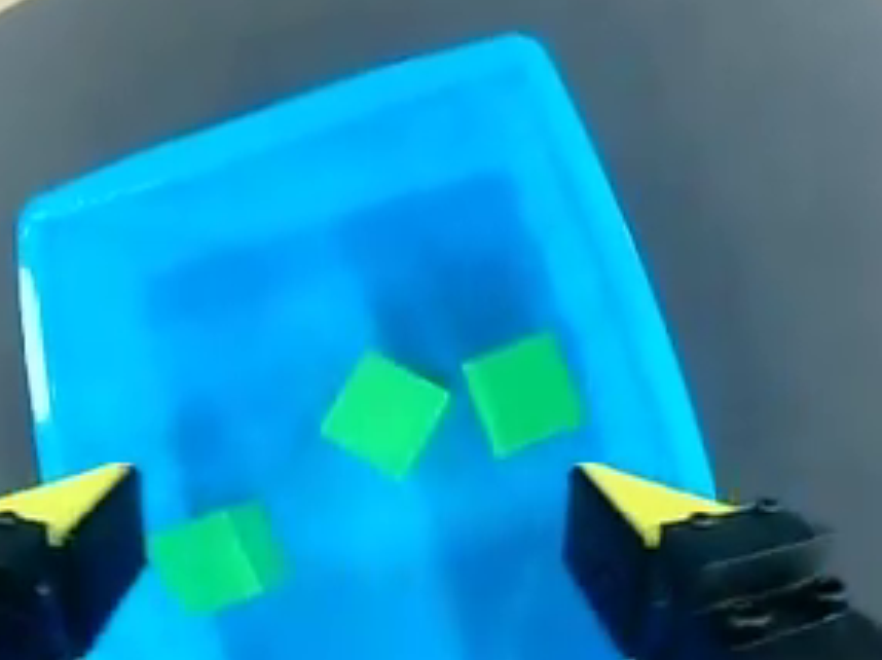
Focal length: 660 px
Width of the green cube seen at (390, 411) greater than 1 centimeter? Return JSON.
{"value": true}
what depth is the green cube seen at (390, 411) at
Measure in centimetres. Return JSON.
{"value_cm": 18.9}
